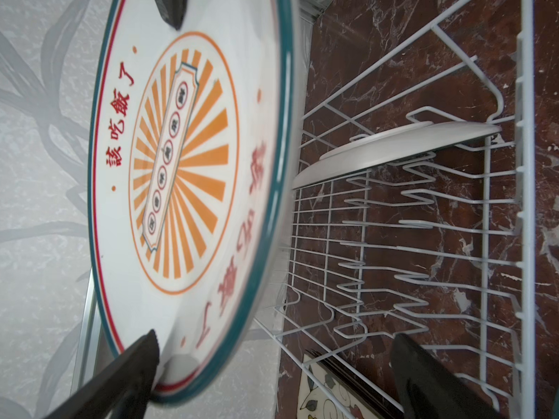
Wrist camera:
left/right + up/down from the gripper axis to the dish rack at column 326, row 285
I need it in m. 0.101m right; 0.229m down
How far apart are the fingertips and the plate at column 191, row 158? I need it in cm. roughly 8.8cm
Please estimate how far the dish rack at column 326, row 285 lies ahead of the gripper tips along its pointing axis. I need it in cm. roughly 28.0cm
